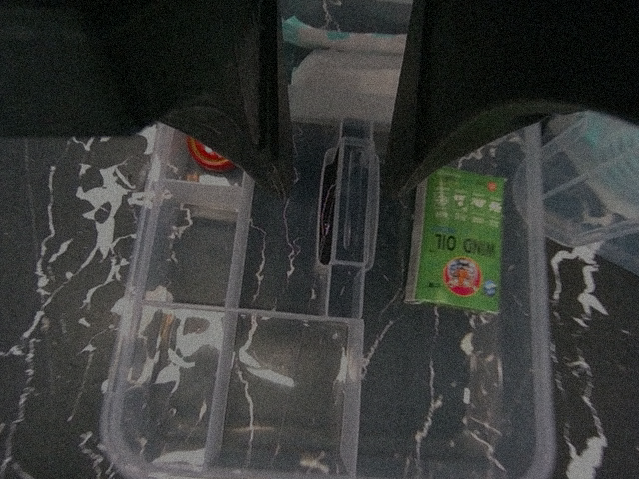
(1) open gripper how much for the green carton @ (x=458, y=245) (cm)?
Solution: 3.5 centimetres.
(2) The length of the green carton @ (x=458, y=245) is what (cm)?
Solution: 5.5 centimetres.
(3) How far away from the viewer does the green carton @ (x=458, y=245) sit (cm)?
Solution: 15.3 centimetres.
